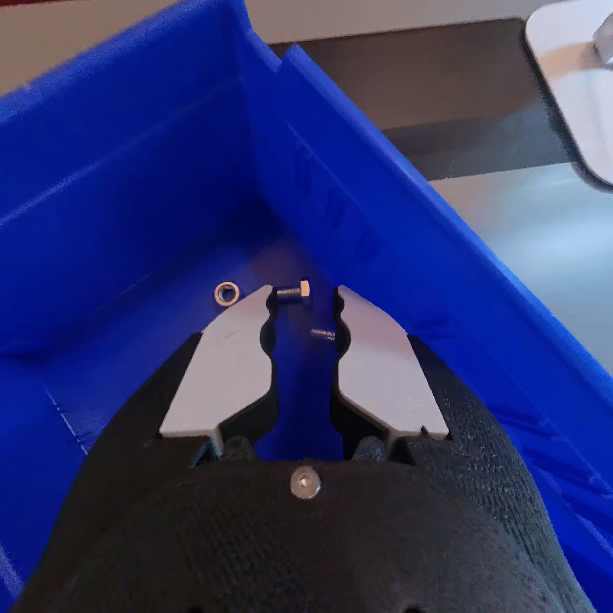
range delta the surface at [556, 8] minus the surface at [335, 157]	116mm
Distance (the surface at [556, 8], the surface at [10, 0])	1539mm
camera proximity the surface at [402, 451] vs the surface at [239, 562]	the surface at [239, 562]
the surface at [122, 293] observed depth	170mm
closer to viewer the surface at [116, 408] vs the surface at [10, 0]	the surface at [116, 408]
